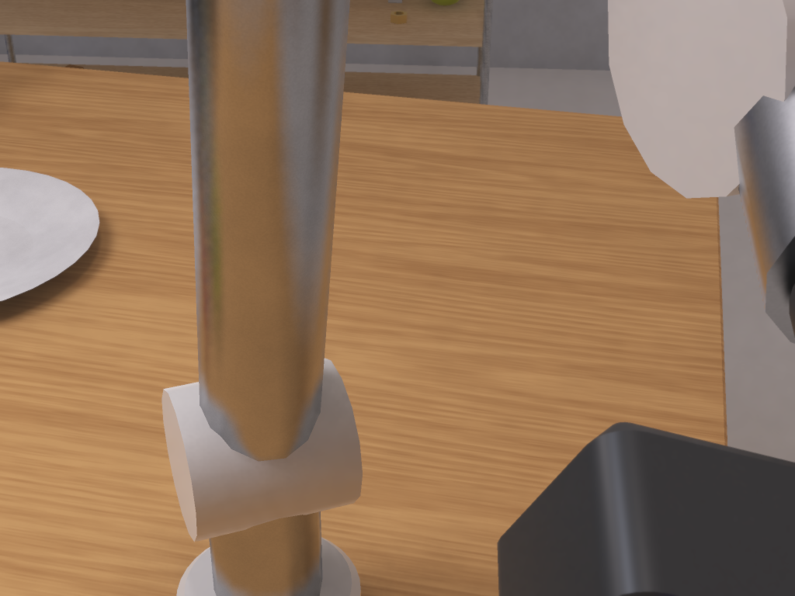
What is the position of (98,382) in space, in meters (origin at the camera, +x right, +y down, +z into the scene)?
(-0.186, 0.052, 0.739)

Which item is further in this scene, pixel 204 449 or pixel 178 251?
pixel 178 251

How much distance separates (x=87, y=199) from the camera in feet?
2.989

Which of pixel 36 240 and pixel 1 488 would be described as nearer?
pixel 1 488

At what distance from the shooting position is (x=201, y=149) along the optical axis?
1.239 feet

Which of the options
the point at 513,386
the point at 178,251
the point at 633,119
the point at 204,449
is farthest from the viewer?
the point at 178,251

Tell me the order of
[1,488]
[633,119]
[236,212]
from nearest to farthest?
[633,119] → [236,212] → [1,488]

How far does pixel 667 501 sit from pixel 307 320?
0.301 metres

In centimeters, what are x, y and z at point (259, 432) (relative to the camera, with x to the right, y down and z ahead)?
(-5.3, 5.2, 45.9)

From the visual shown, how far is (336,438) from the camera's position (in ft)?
1.578

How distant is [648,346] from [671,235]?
16.1 cm

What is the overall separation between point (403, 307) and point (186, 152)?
12.44 inches

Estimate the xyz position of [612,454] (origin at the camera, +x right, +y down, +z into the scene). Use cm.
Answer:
(2.5, 1.8, 13.8)

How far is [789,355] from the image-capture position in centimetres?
206.6

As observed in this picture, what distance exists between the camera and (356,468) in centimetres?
48.6

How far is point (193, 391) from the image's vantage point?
483 mm

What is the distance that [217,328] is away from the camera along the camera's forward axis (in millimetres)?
427

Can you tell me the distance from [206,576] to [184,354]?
0.797 ft

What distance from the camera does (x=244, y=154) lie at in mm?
369

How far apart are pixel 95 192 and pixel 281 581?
1.758 feet

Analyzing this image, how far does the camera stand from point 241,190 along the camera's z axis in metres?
0.379

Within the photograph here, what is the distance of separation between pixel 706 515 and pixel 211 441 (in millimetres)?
350
